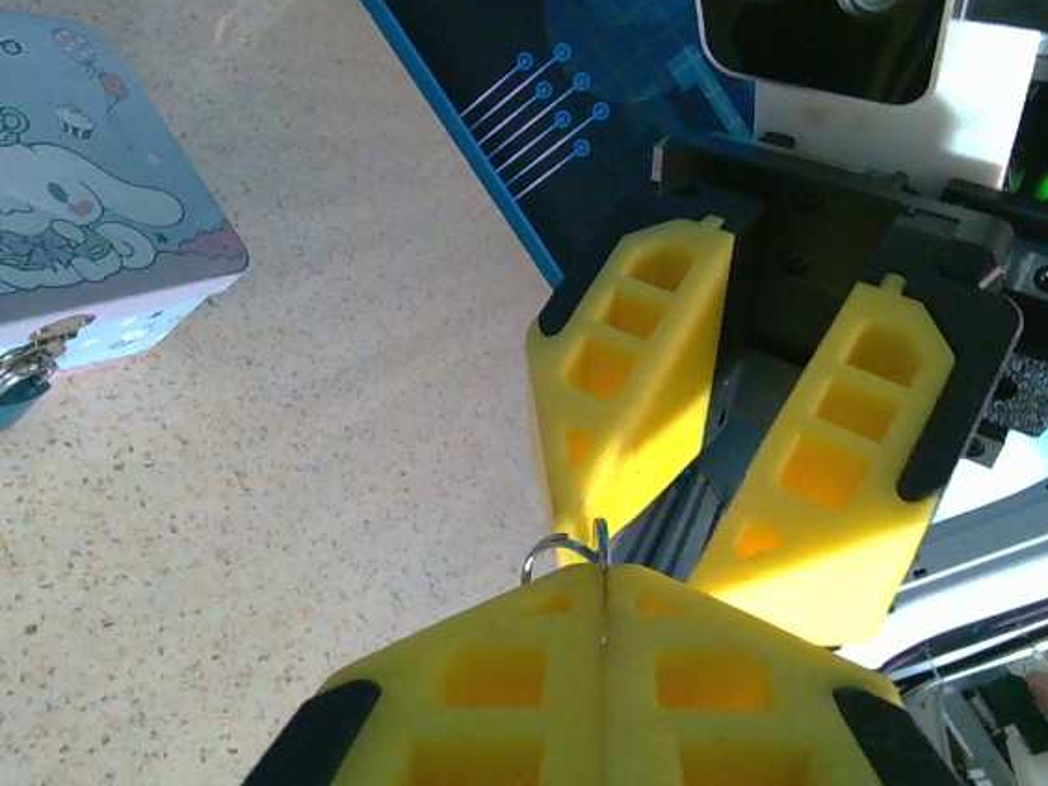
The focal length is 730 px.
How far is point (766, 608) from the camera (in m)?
0.10
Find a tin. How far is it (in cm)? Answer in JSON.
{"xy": [93, 249], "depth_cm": 25.9}
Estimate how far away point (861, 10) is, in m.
0.12
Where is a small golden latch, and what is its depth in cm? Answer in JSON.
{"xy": [43, 346], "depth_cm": 24.8}
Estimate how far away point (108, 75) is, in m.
0.31
